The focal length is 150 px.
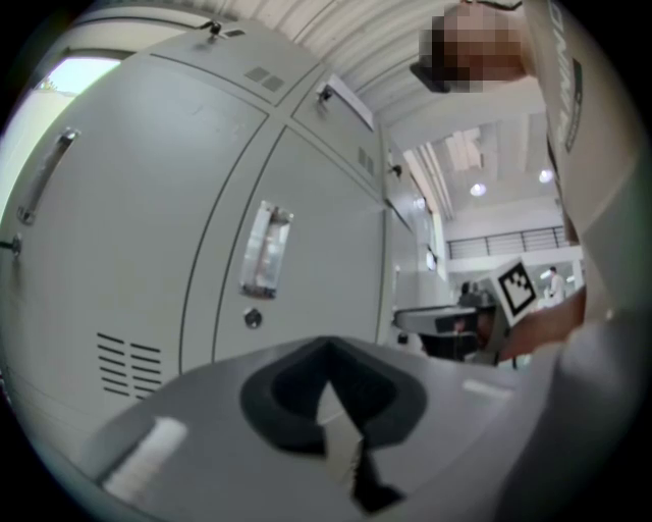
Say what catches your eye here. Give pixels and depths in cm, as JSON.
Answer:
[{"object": "locker door", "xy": [307, 204], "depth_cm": 21.7}]

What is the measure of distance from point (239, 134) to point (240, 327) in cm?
23.6

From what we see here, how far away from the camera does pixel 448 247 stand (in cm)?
536.7

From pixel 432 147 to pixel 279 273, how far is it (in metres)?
5.456

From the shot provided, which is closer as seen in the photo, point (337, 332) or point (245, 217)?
point (245, 217)

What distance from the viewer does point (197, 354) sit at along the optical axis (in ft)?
0.357

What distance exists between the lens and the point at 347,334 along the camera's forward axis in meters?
0.246

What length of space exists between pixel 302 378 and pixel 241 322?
105 mm

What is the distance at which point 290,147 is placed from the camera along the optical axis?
0.203m

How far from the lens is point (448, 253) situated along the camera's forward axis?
532.4 centimetres

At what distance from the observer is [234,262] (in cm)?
14.6

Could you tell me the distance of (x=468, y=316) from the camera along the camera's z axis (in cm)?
14.4

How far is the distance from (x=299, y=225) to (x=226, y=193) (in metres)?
0.098

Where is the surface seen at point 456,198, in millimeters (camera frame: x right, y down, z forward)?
(5080, -2542, 4820)

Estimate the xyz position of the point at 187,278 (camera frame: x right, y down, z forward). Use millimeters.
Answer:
(-130, 15, 114)

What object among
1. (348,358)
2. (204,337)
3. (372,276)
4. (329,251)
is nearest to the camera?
(348,358)

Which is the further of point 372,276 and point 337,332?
point 372,276

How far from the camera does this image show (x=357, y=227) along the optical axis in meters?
0.291
